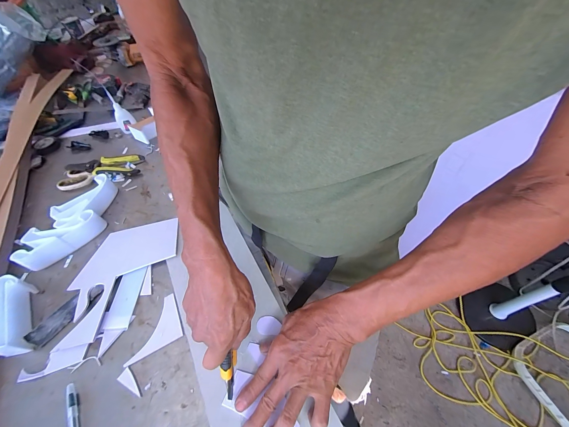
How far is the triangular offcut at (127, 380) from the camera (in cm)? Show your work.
Endpoints: (117, 377), (141, 396)
True span ≈ 4.1 cm
Span in the image = sqrt((141 - 117)^2 + (396 - 377)^2) = 31 px
Focal length ≈ 240 px
Distance from the camera = focal length * true span / span in the image = 240 * 4.1 / 31 = 31.7 cm
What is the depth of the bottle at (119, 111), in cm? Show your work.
Endpoints: (102, 86), (134, 123)
True span ≈ 13.3 cm
Span in the image = sqrt((134 - 102)^2 + (123 - 86)^2) = 49 px
Distance from the camera = focal length * true span / span in the image = 240 * 13.3 / 49 = 65.1 cm
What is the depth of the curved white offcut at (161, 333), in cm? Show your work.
Endpoints: (172, 293), (127, 367)
True span ≈ 13.0 cm
Span in the image = sqrt((172 - 127)^2 + (367 - 293)^2) = 87 px
Distance from the camera = focal length * true span / span in the image = 240 * 13.0 / 87 = 35.9 cm
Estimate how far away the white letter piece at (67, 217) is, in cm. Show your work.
Endpoints: (11, 261), (117, 188)
True span ≈ 25.4 cm
Span in the image = sqrt((117 - 11)^2 + (261 - 188)^2) = 129 px
Distance from the camera = focal length * true span / span in the image = 240 * 25.4 / 129 = 47.3 cm
